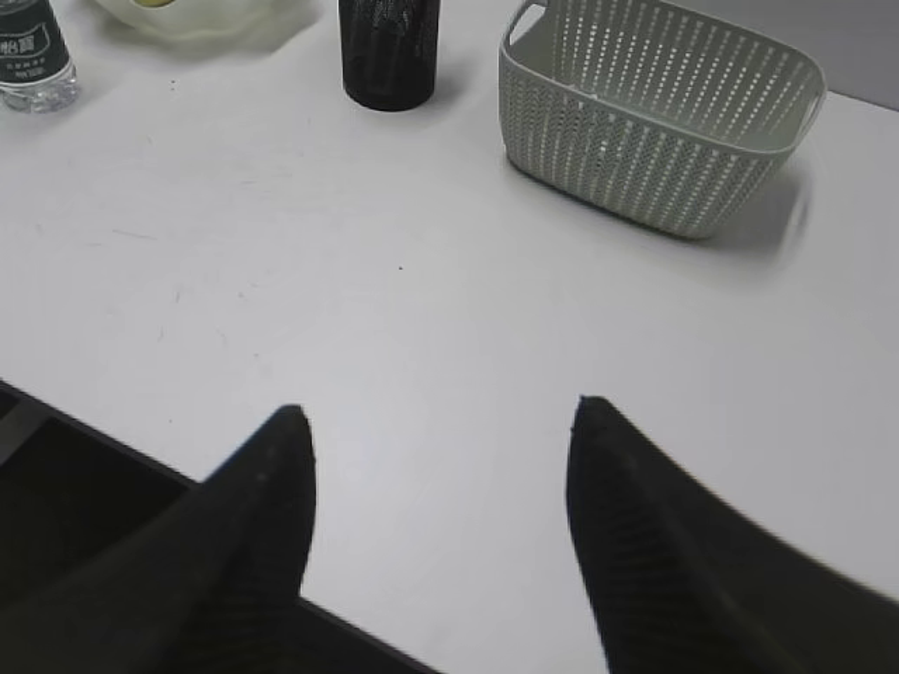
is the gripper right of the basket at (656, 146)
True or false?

False

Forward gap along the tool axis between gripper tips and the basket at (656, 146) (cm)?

Roughly 33.1 cm

